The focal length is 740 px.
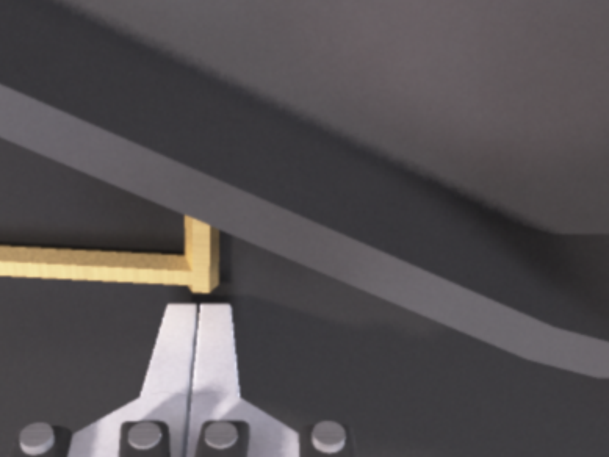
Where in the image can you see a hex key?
(113, 262)

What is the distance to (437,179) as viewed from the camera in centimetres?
12.2

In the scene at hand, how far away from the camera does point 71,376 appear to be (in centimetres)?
14.7

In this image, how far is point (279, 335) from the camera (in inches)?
5.62

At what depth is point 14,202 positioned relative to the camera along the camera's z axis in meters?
0.125

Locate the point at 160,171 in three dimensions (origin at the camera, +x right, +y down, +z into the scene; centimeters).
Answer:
(-1.7, -0.7, 8.8)

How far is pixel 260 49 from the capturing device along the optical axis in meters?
0.109

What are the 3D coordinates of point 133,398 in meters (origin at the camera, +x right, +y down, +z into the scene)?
(-0.036, 0.036, 0.151)

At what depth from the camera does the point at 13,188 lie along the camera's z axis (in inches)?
4.86

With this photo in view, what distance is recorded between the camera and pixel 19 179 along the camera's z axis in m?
0.123

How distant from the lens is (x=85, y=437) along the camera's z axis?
0.103 m
